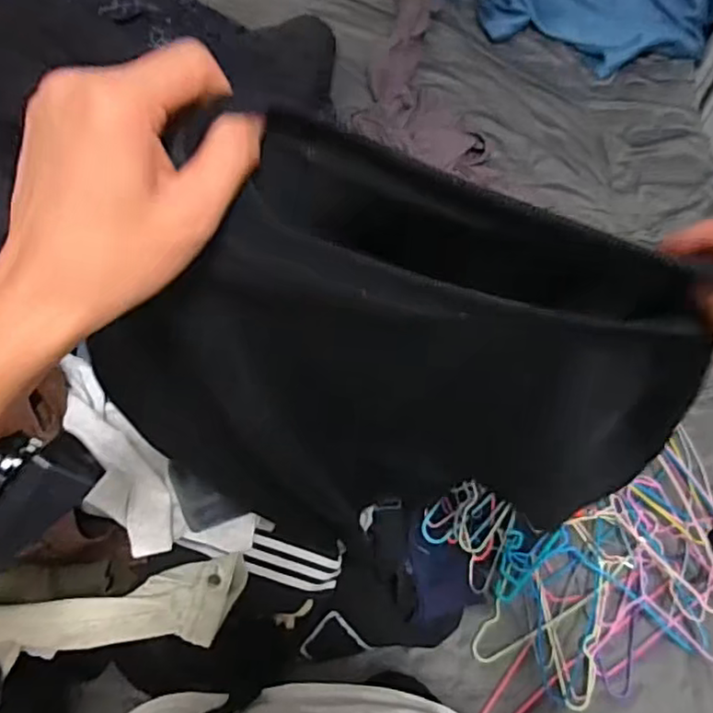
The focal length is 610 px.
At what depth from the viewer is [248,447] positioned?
46.4 centimetres

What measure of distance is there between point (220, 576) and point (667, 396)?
598 mm

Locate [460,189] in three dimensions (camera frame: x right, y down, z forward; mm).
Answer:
(50, -80, 295)

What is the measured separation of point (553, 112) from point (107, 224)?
1.428 meters

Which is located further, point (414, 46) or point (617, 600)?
point (414, 46)

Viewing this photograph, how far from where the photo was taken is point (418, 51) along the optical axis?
1.431 m

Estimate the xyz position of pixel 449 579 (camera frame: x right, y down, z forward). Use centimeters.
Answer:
(15.4, 37.0, 99.4)

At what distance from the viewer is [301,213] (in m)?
0.318

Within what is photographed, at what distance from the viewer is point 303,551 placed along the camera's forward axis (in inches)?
33.99

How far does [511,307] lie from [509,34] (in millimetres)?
1430

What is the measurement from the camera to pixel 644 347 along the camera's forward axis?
13.50 inches

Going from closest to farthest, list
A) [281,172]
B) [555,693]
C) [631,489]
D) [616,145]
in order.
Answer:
1. [281,172]
2. [555,693]
3. [631,489]
4. [616,145]

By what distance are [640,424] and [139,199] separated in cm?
34.0

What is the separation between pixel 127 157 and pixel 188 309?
10.1 cm

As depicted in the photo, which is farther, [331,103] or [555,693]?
[331,103]

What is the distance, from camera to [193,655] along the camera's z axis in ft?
2.981

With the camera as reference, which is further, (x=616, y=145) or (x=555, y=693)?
(x=616, y=145)

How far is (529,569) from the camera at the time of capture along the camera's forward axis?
1.007 metres

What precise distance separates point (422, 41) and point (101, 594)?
1.371 metres

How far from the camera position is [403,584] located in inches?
37.69

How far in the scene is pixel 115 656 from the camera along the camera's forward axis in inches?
37.84

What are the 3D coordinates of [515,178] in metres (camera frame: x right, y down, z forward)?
(0.365, -0.408, 1.401)

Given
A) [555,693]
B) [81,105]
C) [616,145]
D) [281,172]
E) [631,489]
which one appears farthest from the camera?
[616,145]
